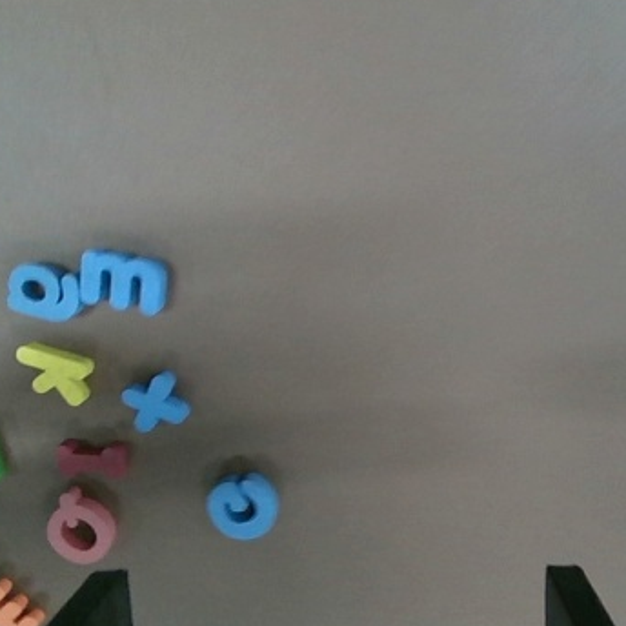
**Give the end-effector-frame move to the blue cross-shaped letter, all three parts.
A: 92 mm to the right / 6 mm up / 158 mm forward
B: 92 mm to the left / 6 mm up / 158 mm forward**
B: 92 mm to the left / 6 mm up / 158 mm forward

